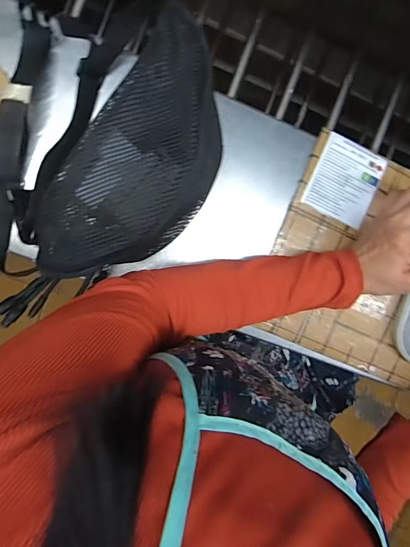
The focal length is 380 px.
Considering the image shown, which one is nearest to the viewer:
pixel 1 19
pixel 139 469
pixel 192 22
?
pixel 139 469

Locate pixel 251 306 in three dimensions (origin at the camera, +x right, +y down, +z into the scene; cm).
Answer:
(4.6, 3.2, 37.2)

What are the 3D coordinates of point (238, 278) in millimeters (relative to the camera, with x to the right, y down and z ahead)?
(32, 5, 366)

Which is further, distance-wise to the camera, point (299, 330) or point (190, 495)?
point (299, 330)

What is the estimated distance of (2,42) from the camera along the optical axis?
378 millimetres

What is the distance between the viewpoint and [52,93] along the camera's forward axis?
39.9 cm

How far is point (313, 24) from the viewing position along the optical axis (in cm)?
96.2

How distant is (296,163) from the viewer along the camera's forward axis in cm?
42.5

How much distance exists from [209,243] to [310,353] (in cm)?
17.6

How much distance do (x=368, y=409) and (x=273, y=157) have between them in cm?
126.7

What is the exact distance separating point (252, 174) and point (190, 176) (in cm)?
12.5

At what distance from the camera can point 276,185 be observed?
0.428m

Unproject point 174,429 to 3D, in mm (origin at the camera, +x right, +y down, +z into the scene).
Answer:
(-16, 81, 197)

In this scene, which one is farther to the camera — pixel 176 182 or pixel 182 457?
pixel 176 182

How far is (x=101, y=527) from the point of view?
13.3 cm

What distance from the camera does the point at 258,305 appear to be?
37.4 cm

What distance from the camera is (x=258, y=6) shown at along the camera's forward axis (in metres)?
1.003

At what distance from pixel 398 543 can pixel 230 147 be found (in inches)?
68.92

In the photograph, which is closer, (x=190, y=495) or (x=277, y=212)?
(x=190, y=495)

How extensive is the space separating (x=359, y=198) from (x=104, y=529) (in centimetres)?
40.3

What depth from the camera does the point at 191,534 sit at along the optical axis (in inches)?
6.27

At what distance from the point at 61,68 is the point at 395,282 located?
1.317 feet

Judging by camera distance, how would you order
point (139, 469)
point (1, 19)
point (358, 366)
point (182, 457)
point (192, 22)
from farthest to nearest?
point (358, 366) > point (1, 19) > point (192, 22) > point (182, 457) > point (139, 469)
